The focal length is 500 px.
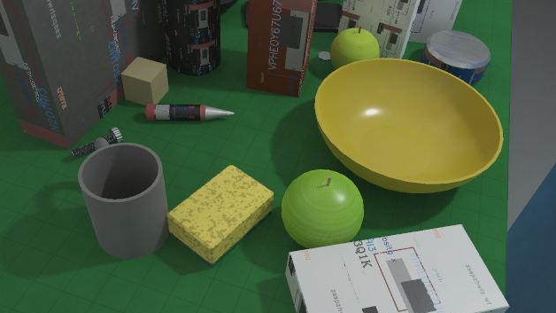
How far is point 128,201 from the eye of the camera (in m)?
0.392

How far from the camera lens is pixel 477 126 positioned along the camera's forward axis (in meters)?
0.554

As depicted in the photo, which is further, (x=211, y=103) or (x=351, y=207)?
(x=211, y=103)

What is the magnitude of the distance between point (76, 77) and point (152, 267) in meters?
0.206

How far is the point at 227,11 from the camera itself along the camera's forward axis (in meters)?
0.748

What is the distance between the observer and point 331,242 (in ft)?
1.410

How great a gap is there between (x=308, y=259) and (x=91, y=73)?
0.297 metres

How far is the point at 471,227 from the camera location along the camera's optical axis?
50.0cm

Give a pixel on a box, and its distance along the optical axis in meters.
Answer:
(390, 292), 0.401 meters

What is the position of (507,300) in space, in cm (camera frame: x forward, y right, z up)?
(117.9, 54.6, -34.1)

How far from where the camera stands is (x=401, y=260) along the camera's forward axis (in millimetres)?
423

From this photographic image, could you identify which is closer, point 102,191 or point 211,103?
point 102,191

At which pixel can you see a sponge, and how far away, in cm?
[220, 215], 44.6 cm

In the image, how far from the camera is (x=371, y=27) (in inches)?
26.15

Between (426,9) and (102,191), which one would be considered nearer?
(102,191)

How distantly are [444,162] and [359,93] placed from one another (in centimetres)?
12.7

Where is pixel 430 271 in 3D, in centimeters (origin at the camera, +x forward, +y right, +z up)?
(41.7, 12.8, -9.6)

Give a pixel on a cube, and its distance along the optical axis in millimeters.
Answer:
[145,82], 564 millimeters

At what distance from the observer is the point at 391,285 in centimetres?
40.5

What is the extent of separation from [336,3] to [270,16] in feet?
0.894

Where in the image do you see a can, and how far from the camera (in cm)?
(457,55), 65.1 cm
